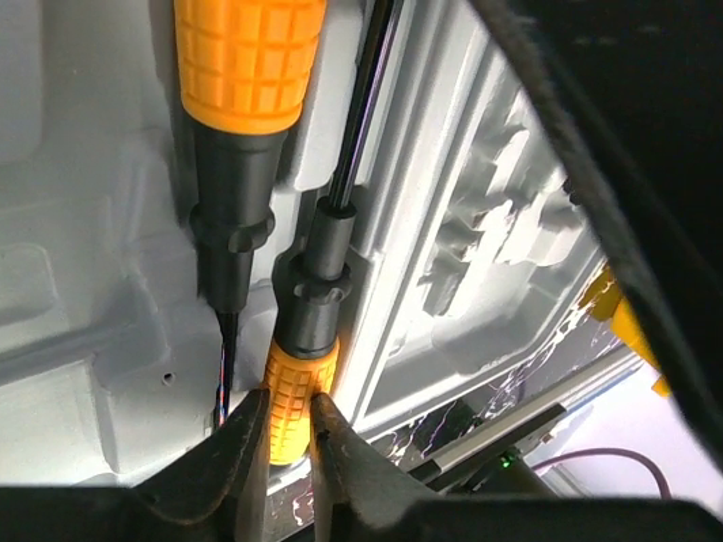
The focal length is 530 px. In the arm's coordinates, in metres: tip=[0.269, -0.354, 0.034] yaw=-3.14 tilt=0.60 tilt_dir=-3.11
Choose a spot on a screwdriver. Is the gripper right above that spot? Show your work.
Screwdriver: at (311, 288)
Where the gripper would land: (287, 399)
Gap right in the image ~ 0.006 m
Gap up in the image ~ 0.042 m
Image right, in the arm's axes = (cos(yaw), sin(yaw)) = (cos(-3.14), sin(-3.14)) = (-1.000, -0.002)
Image up, in the arm's axes = (-sin(yaw), cos(yaw)) = (0.002, -1.000)
Move = gap right * image right + gap up * image up = 0.006 * (-1.000, -0.002) + 0.042 * (0.002, -1.000) = (-0.006, -0.042) m
Goal = tip + move = (0.269, -0.354) + (-0.006, -0.042) = (0.263, -0.396) m
Distance to move = sqrt((-0.006)**2 + (-0.042)**2) = 0.042 m
Lined up (within 0.02 m)? 0.042 >= 0.02, so no
